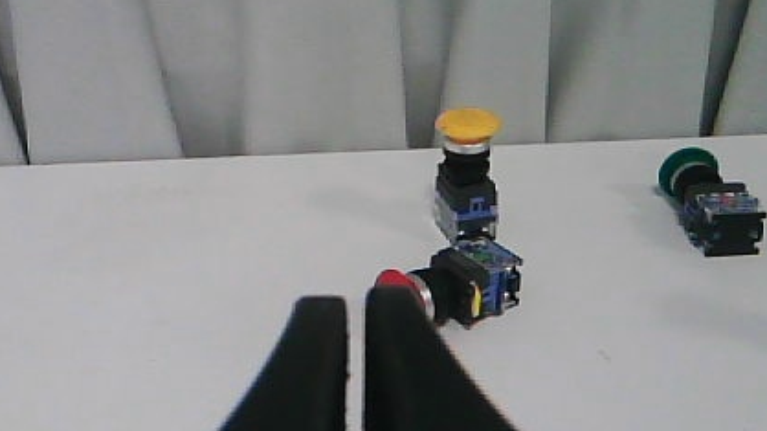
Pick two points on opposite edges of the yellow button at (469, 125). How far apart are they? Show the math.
Physical span ≈ 3.8 cm
Opposite edges: (435, 125), (500, 125)
Apparent span = 500 − 435 = 65 px
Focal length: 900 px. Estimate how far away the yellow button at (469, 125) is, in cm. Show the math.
Depth = focal length × physical span / apparent span = 900 × 3.8 / 65 = 52.6 cm
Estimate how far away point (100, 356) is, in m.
0.473
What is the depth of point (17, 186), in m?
0.651
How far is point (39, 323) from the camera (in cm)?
50.1
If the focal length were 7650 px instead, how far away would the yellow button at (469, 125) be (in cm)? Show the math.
Depth = focal length × physical span / apparent span = 7650 × 3.8 / 65 = 447.2 cm
